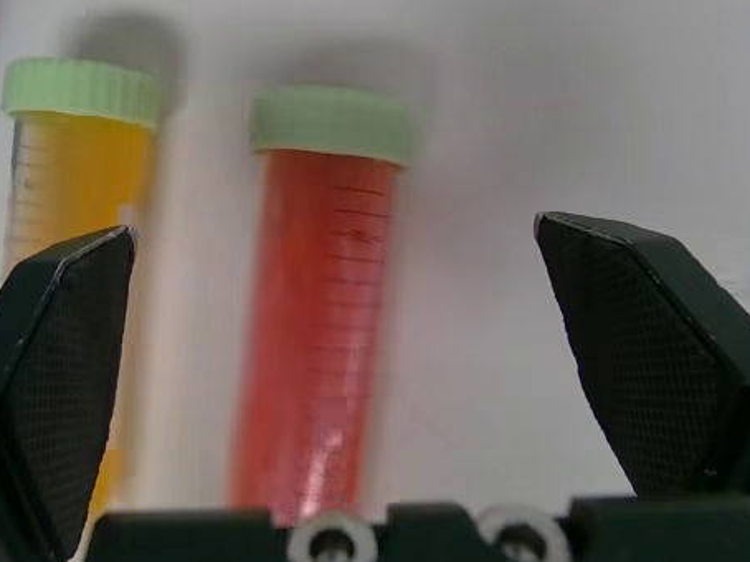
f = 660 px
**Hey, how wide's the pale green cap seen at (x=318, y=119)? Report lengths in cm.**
1.3

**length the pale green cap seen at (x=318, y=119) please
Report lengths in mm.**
32

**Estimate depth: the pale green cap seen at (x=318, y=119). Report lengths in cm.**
12.7

